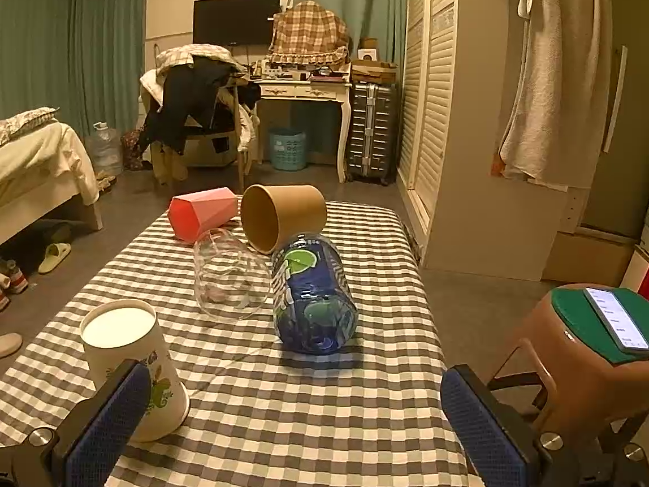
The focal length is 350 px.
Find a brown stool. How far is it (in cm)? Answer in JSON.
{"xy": [578, 372], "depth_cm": 34.9}
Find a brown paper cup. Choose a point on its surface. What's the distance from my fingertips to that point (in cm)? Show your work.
Where the fingertips would meet: at (299, 359), depth ≈ 12.9 cm
Brown paper cup: at (292, 201), depth ≈ 42.7 cm
Ahead = object depth - fingertip depth = 42.7 - 12.9 = 29.8 cm
Right of the fingertips ≈ -0.6 cm
Down from the fingertips ≈ -11.4 cm
Distance = √(ahead² + right² + down²) = √(29.8² + (-0.6)² + (-11.4)²) = 31.9 cm
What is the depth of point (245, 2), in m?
2.19
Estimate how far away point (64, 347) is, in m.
0.28
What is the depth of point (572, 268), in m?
1.29
